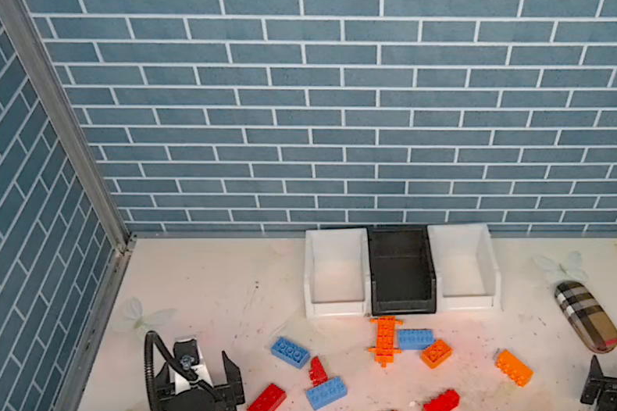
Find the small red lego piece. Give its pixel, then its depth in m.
(319, 375), 0.981 m
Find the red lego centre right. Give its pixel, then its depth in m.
(443, 405), 0.963 m
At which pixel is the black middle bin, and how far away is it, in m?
(400, 256), 1.196 m
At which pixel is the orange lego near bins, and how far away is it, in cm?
(435, 355), 103.0 cm
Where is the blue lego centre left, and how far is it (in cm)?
(322, 394), 97.4 cm
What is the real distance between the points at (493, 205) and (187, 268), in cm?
65.3
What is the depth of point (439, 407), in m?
0.960
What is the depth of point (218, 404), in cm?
82.9
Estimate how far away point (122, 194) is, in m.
1.190
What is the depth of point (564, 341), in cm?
108.2
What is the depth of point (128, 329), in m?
1.087
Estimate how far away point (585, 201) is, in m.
1.209
